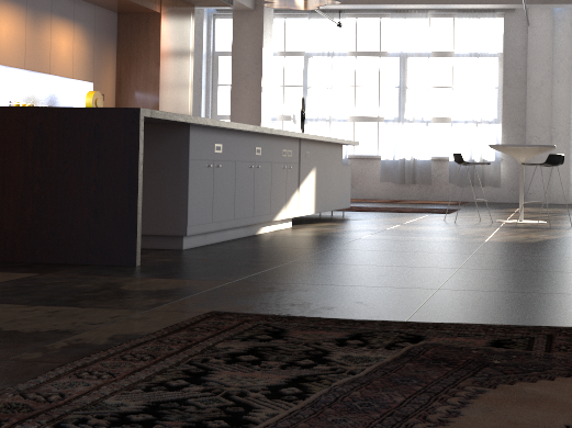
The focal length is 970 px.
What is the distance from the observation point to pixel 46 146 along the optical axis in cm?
622

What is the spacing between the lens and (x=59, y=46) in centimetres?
1074

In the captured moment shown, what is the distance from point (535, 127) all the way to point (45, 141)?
13.9 metres

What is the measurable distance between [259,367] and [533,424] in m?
0.98

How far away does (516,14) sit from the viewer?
61.2 ft

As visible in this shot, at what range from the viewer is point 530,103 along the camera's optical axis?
18526 mm

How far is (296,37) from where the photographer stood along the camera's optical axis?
20.0 m

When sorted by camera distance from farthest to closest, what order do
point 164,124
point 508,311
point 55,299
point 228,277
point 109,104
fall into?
point 109,104, point 164,124, point 228,277, point 55,299, point 508,311

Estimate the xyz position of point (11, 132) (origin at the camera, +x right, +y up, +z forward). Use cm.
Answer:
(-168, 51, 628)

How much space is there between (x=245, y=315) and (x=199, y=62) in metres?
16.7

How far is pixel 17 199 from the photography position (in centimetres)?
628

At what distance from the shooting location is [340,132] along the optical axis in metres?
19.6

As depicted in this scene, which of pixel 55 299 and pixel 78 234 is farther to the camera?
pixel 78 234

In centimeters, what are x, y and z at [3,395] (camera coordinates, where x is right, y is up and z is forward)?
(-69, -45, 258)

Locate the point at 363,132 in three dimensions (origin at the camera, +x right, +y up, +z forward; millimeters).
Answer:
(1578, 1662, 19711)

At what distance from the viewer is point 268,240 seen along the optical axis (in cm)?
821

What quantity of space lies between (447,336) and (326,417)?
4.12 ft

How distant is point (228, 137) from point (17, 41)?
123 inches

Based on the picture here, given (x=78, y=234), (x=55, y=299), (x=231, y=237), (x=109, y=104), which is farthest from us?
(x=109, y=104)

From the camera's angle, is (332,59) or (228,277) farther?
(332,59)

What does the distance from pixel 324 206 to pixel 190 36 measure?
10.4ft

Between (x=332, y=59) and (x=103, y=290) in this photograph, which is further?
(x=332, y=59)

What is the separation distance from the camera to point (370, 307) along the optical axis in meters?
4.35
